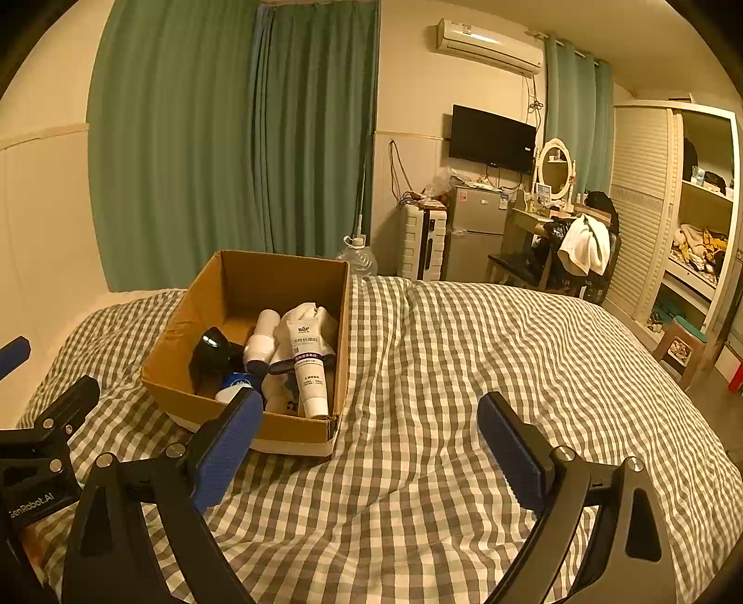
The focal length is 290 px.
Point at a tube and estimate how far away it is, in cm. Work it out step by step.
Pixel: (303, 332)
Opposite edges: (295, 371), (324, 366)
Apparent span = √((324 − 295)² + (371 − 366)²) = 29 px
Real span ≈ 2.6 cm
Distance = focal length × real span / apparent span = 290 × 2.6 / 29 = 26.0 cm
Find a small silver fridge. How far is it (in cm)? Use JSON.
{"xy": [476, 221], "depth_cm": 178.4}
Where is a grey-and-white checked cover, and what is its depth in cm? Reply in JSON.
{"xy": [411, 515], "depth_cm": 20.5}
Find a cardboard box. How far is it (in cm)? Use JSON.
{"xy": [238, 284], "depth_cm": 38.0}
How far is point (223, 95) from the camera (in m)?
1.203
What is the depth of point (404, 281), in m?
0.553
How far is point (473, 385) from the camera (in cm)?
33.9
